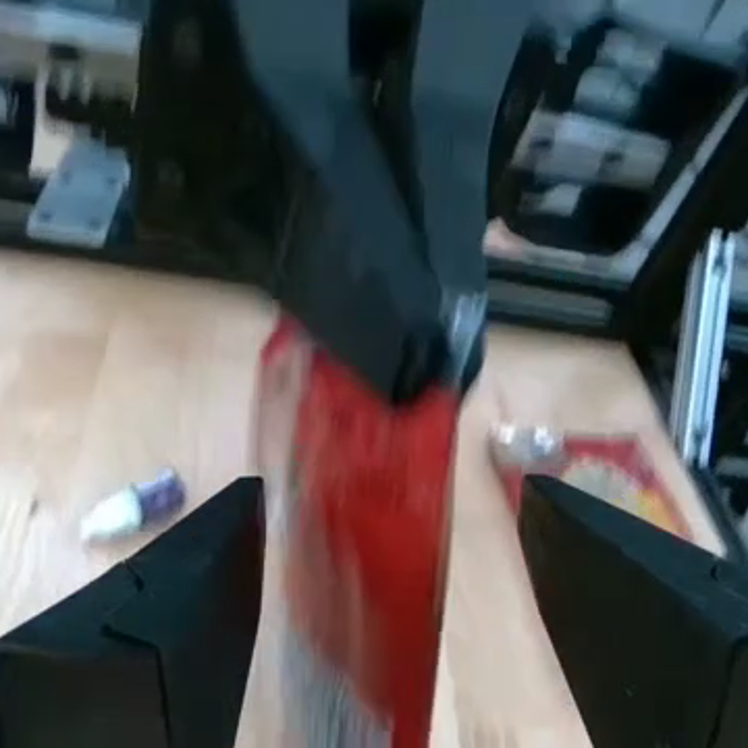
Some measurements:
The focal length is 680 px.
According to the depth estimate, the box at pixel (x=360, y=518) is 3.4 inches from the camera.
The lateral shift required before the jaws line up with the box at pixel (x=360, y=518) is 0.2 inches left.
